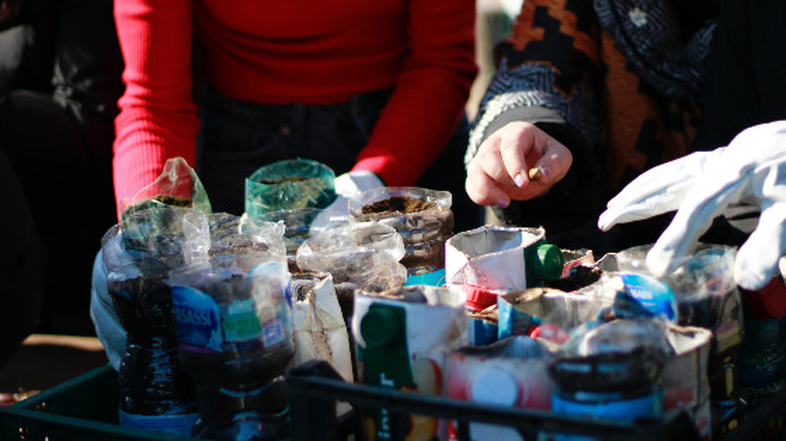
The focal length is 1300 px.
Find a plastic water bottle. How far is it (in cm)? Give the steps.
Position in the image: (150, 357)
Opposite edges: (134, 271), (166, 431)
Apparent size = sqrt((166 - 134)^2 + (431 - 271)^2) = 163 px
Real size: about 14.4 cm
Depth = focal length * real size / apparent size = 1300 * 14.4 / 163 = 114.8 cm
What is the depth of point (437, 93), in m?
1.70
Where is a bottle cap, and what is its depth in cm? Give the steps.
Position in the image: (494, 388)
Opposite edges: (472, 385), (517, 391)
Apparent size = sqrt((517 - 472)^2 + (391 - 385)^2) = 45 px
Real size: about 3.4 cm
Depth = focal length * real size / apparent size = 1300 * 3.4 / 45 = 98.2 cm
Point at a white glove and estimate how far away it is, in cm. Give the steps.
Position in the image: (343, 198)
Opposite edges: (312, 235), (369, 172)
Apparent size = sqrt((369 - 312)^2 + (235 - 172)^2) = 85 px
Real size: about 9.9 cm
Depth = focal length * real size / apparent size = 1300 * 9.9 / 85 = 151.4 cm
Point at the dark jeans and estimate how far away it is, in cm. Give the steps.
Position in the image: (308, 139)
Opposite edges: (201, 134), (462, 162)
Apparent size = sqrt((462 - 201)^2 + (162 - 134)^2) = 262 px
Real size: about 35.2 cm
Depth = focal length * real size / apparent size = 1300 * 35.2 / 262 = 174.7 cm
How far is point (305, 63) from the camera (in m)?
1.69
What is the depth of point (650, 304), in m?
1.05
